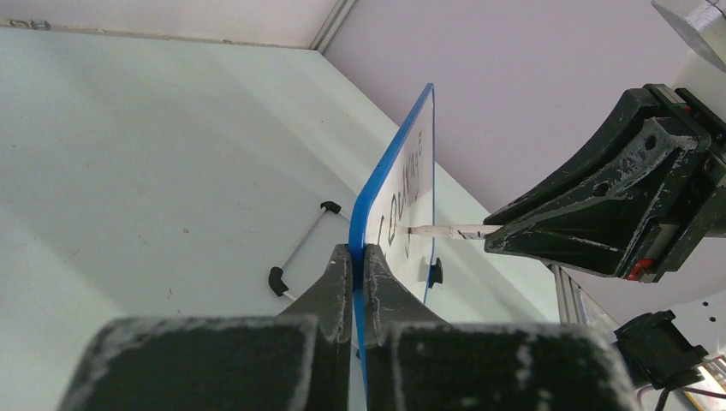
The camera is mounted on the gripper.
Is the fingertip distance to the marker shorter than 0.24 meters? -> yes
